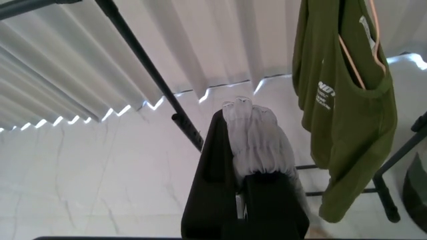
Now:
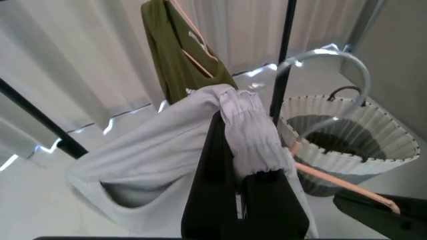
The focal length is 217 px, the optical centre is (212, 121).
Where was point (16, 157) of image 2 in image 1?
[129, 107]
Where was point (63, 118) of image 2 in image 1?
[168, 81]
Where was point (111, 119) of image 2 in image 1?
[208, 89]
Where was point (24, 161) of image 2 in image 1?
[134, 112]
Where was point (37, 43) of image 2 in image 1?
[162, 9]
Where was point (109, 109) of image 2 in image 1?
[208, 79]
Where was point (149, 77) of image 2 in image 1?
[255, 53]
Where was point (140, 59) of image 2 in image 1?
[251, 32]
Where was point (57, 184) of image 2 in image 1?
[155, 138]
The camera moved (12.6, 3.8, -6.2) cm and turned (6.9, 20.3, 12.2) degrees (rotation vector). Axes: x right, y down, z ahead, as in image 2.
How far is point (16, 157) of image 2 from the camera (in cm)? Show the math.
Same point in image 1: (129, 107)
Lens distortion: small
Corrected for the turn = (129, 107) rotated by (-6.9, -20.3, -12.2) degrees = (23, 165)
Parallax in y = 165 − 157 = 8 px, too small to triangulate
Depth by eye ≈ 151.2 cm
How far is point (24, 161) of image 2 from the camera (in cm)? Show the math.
Same point in image 1: (134, 112)
Lens distortion: small
Corrected for the turn = (134, 112) rotated by (-6.9, -20.3, -12.2) degrees = (32, 170)
Parallax in y = 170 − 161 = 9 px, too small to triangulate
Depth by eye ≈ 150.4 cm
